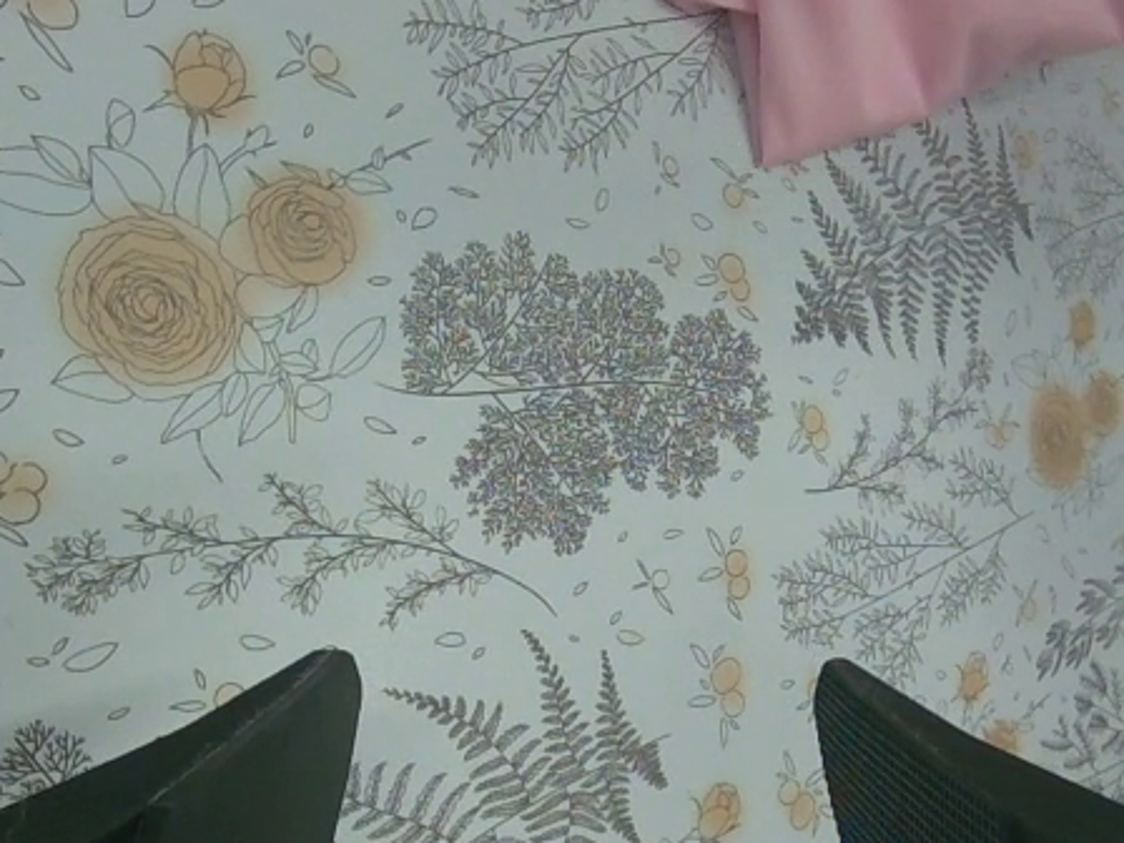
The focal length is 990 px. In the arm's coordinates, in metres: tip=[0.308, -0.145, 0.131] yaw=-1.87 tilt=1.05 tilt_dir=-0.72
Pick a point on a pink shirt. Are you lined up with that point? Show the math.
Pink shirt: pixel (861, 41)
Where the gripper would land, going straight down: (313, 645)
Error right in the image: about 0.169 m
Error up in the image: about 0.195 m
Image right, in the arm's axes = (cos(yaw), sin(yaw)) = (cos(-1.87), sin(-1.87)) = (-0.295, -0.956)
Image up, in the arm's axes = (-sin(yaw), cos(yaw)) = (0.956, -0.295)
Move = error right * image right + error up * image up = 0.169 * (-0.295, -0.956) + 0.195 * (0.956, -0.295) = (0.137, -0.219) m
New position = tip + move = (0.308, -0.145) + (0.137, -0.219) = (0.445, -0.364) m
Distance to move = sqrt(0.137^2 + (-0.219)^2) = 0.258 m
Lined up (within 0.02 m)? 0.258 >= 0.02, so no
